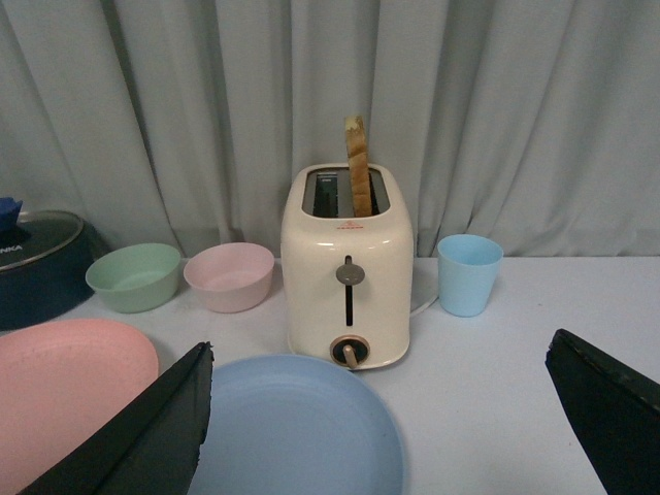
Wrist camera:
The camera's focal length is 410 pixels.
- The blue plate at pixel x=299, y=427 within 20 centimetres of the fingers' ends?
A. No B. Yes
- A
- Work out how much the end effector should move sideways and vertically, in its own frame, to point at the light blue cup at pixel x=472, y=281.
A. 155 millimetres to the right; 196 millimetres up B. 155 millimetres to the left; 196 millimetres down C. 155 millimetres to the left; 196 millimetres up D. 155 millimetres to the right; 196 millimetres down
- D
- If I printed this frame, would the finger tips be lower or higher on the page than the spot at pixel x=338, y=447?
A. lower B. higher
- B
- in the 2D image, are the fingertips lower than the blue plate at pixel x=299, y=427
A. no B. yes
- A
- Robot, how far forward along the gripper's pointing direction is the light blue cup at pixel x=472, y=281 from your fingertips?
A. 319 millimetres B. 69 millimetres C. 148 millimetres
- A
